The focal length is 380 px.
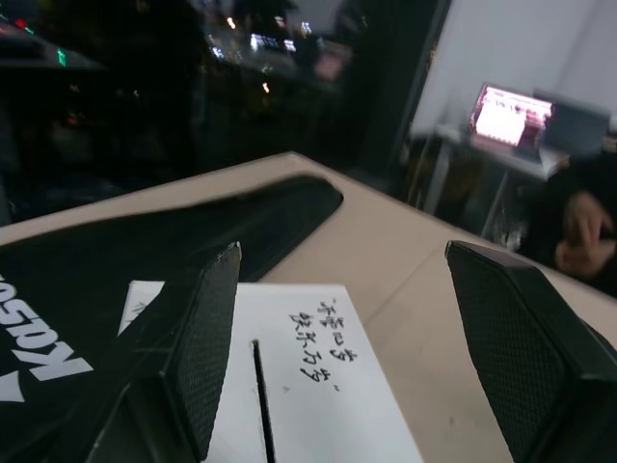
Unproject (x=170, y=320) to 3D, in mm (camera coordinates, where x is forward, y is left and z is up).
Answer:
(65, 24, -15)

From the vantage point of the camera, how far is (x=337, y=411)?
6.59 inches

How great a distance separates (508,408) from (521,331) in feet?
0.051

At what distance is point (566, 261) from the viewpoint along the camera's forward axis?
2.837ft

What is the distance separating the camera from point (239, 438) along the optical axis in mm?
147

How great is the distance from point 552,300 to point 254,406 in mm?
129

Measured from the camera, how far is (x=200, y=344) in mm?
70

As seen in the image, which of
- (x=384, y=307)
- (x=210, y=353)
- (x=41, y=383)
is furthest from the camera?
(x=384, y=307)

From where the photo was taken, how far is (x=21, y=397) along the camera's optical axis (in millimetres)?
254

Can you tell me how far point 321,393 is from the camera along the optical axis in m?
0.174

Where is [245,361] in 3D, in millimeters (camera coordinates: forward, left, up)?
(179, 30, -61)

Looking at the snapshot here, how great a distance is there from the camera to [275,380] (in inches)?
6.83

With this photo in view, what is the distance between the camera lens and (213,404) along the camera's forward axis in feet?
0.254

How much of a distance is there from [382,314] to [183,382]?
1.377 feet

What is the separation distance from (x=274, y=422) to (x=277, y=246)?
351mm

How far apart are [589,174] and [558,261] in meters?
0.234

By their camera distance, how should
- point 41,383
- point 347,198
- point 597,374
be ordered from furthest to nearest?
1. point 347,198
2. point 41,383
3. point 597,374

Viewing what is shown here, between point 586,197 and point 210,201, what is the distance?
2.828 ft

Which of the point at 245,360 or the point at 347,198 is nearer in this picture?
the point at 245,360

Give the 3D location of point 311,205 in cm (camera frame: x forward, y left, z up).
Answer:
(61.0, -0.5, 4.1)

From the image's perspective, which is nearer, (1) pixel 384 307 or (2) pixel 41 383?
(2) pixel 41 383

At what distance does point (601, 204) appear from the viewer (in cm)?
86.5

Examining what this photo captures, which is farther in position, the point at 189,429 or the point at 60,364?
the point at 60,364
